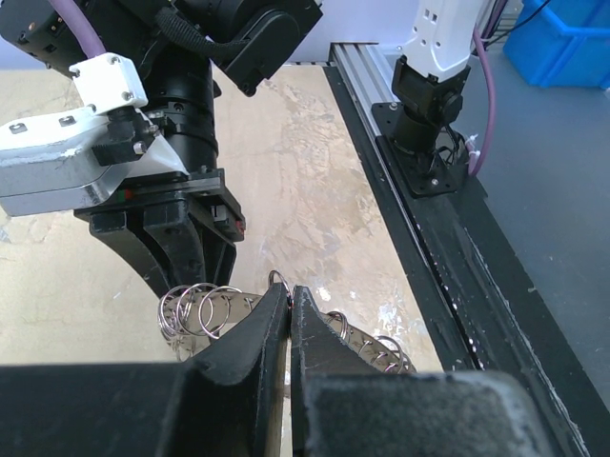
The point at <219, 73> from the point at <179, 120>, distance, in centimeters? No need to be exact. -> approximately 46 cm
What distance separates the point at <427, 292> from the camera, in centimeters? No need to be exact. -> approximately 44 cm
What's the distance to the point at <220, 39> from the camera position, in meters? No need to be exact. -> approximately 0.23 m
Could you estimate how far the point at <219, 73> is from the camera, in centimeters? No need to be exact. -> approximately 63 cm
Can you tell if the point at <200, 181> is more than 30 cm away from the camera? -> no
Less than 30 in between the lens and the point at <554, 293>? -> yes
